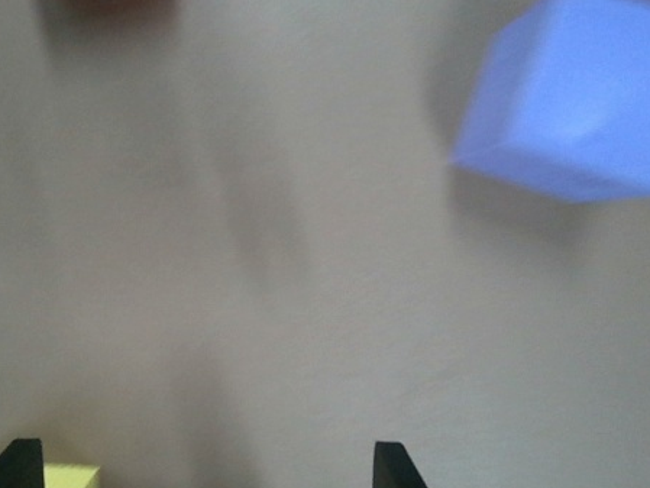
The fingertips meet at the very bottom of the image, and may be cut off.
Measured left/right from the fingertips, the blue block at (581,116) sits 12.8 centimetres right.
The blue block at (581,116) appears at a camera distance of 19.4 centimetres.
The vertical component of the blue block at (581,116)'s offset from the gripper axis, in the wrist image, is 11.0 centimetres up.
